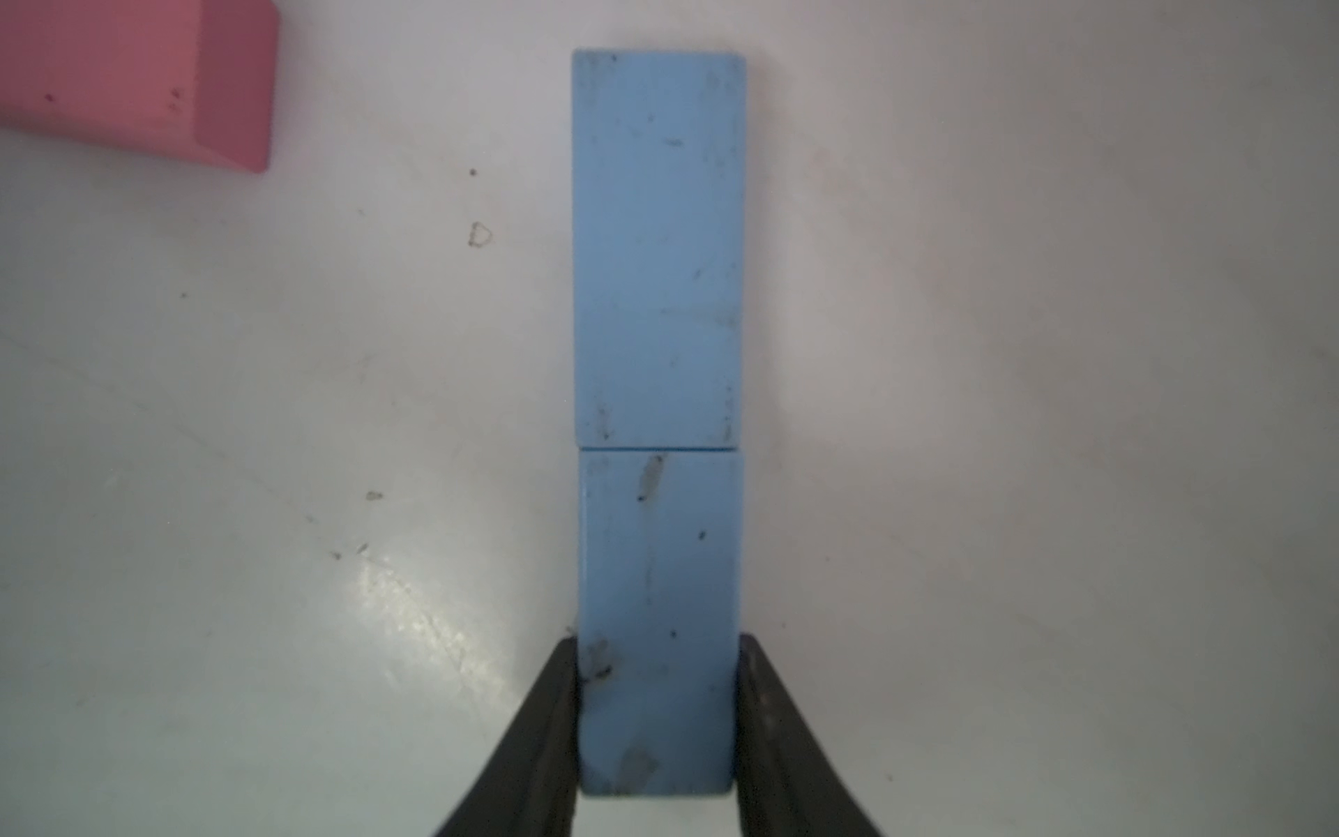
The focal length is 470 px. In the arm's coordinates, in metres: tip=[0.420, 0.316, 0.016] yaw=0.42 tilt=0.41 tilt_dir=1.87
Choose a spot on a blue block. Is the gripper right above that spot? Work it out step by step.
Blue block: pixel (660, 622)
Spot straight below the gripper: (656, 669)
Gap right in the image: about 0.000 m
Gap up in the image: about 0.014 m
Image right, in the arm's axes = (cos(yaw), sin(yaw)) = (cos(0.42), sin(0.42)) = (0.913, 0.408)
Image up, in the arm's axes = (-sin(yaw), cos(yaw)) = (-0.408, 0.913)
Move = gap right * image right + gap up * image up = 0.000 * (0.913, 0.408) + 0.014 * (-0.408, 0.913) = (-0.006, 0.013) m
Target = tip + move = (0.420, 0.316) + (-0.006, 0.013) = (0.414, 0.329) m
Length of the move = sqrt((-0.006)^2 + 0.013^2) = 0.014 m
Lined up (within 0.02 m)? 0.014 < 0.02, so yes
